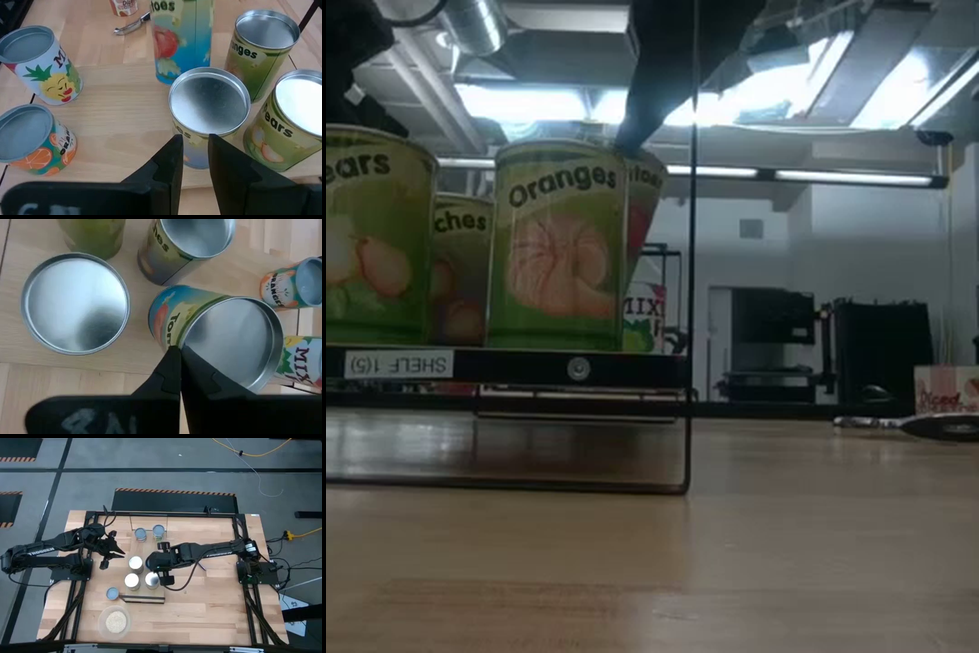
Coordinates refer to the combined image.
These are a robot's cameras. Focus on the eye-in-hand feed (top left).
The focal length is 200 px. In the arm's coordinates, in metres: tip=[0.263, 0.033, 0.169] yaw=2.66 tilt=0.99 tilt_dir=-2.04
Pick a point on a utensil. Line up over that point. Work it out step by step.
Utensil: pixel (129, 28)
Spot straight below the gripper: (187, 205)
Gap right in the picture ≈ -0.119 m
Gap up in the picture ≈ 0.348 m
Picture right, in the arm's axes = (cos(yaw), sin(yaw)) = (cos(2.66), sin(2.66)) = (-0.886, 0.463)
Picture up, in the arm's axes = (-sin(yaw), cos(yaw)) = (-0.463, -0.886)
Move = gap right · picture right + gap up · picture up = -0.119 · (-0.886, 0.463) + 0.348 · (-0.463, -0.886) = (-0.056, -0.363) m
New position = tip + move = (0.263, 0.033) + (-0.056, -0.363) = (0.207, -0.330) m
Distance to move = √((-0.056)² + (-0.363)²) = 0.367 m
Lined up before moving (within 0.02 m)? 0.367 ≥ 0.02, so no
